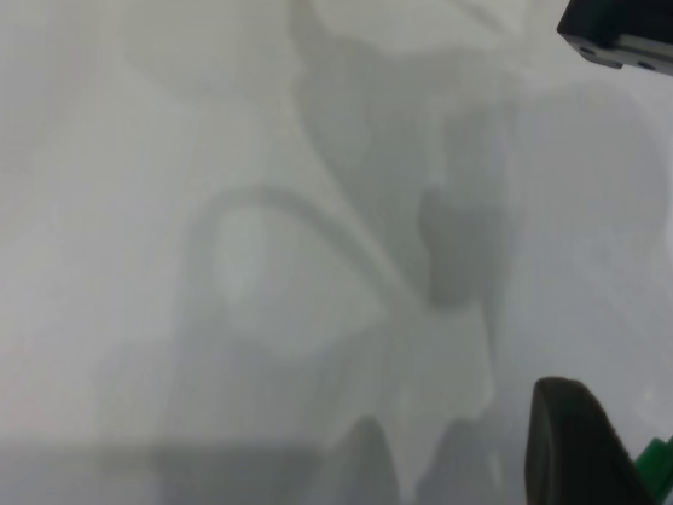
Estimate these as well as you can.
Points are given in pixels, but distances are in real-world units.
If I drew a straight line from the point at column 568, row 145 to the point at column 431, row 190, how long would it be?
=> 6.0 cm
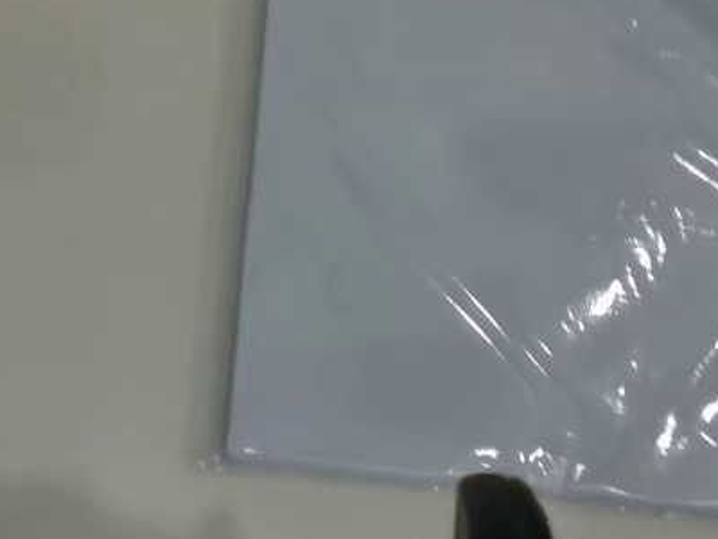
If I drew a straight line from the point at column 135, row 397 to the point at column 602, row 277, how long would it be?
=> 16.9 cm
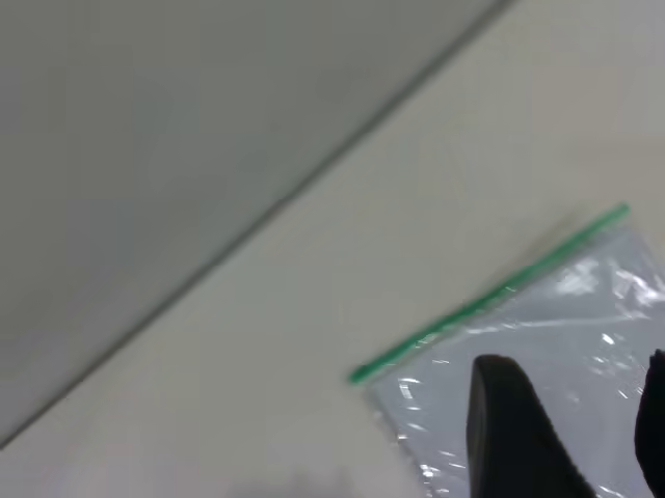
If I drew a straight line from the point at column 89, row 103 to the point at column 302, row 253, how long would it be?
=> 26.4 cm
